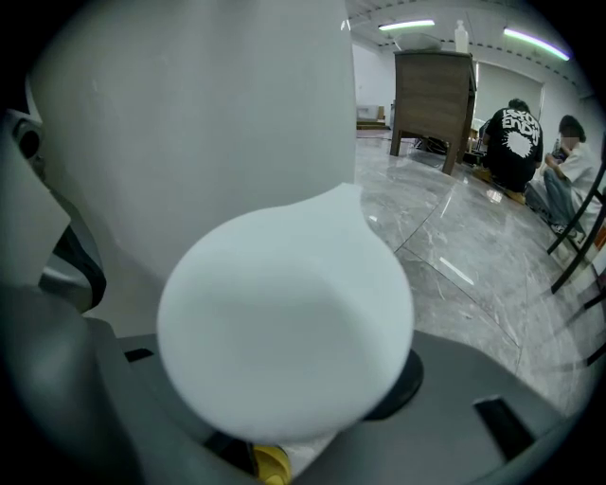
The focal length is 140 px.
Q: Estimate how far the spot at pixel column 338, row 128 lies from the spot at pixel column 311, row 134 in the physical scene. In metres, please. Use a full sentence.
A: The straight-line distance between the spot at pixel column 311, row 134 and the spot at pixel column 338, row 128 is 0.062 metres.
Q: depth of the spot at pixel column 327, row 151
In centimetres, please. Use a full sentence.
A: The spot at pixel column 327, row 151 lies at roughly 21.6 centimetres from the camera.
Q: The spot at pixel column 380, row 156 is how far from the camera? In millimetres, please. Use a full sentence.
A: Seen from the camera, the spot at pixel column 380, row 156 lies at a depth of 856 millimetres.
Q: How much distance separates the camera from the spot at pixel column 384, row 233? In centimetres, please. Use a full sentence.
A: Measured from the camera, the spot at pixel column 384, row 233 is 33.9 centimetres away.
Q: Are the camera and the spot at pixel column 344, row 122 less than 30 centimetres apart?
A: yep
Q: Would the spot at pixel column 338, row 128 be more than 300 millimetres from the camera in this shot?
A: nope
